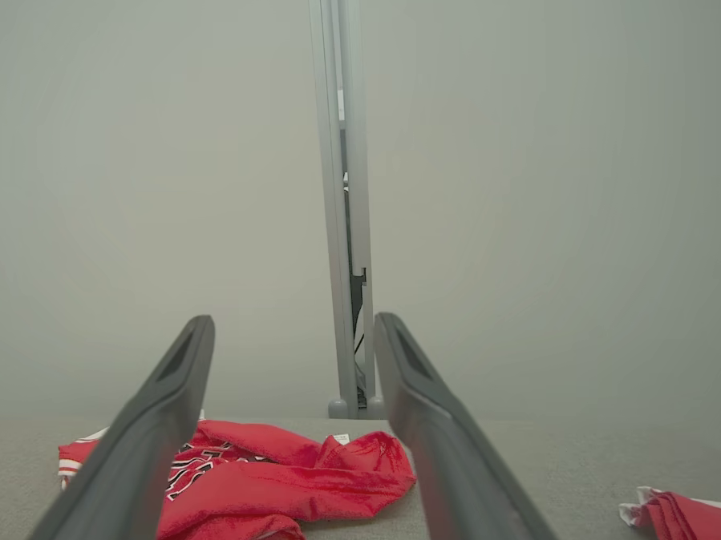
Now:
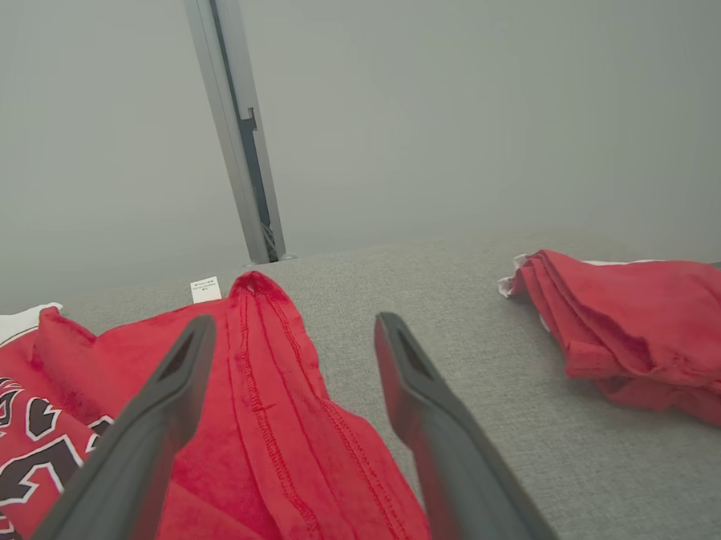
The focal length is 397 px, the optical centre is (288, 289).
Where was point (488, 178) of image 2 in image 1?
[592, 354]
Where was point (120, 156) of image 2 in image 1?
[244, 292]
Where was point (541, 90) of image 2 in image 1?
[649, 280]
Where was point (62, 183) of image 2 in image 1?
[190, 307]
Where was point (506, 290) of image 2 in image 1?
[628, 517]
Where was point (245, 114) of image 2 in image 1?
[357, 271]
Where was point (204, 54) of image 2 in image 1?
[331, 222]
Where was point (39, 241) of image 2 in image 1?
[159, 351]
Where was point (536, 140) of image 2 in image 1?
[643, 324]
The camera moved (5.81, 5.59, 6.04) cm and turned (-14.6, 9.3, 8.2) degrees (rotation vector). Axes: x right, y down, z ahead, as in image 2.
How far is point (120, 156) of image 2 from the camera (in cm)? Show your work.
Same point in image 1: (244, 292)
Lens distortion: small
Without the rotation = (244, 292) rotated by (14.6, -9.3, -8.2) degrees = (168, 199)
Shift in x = 168 - 120 = 48 px
Pixels from centre = 168 - 288 = -120 px
Depth = (focal length * move right - pixels from centre * move ahead) / shift = (397 * 5.81 - (-120) * 6.04) / 48 = (2306.57 - (-724.8)) / 48 = 3031.37 / 48 = 63.2 cm
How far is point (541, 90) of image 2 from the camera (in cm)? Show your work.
Same point in image 1: (649, 280)
Lens distortion: too large to triangulate
Estimated depth ≈ 61.1 cm
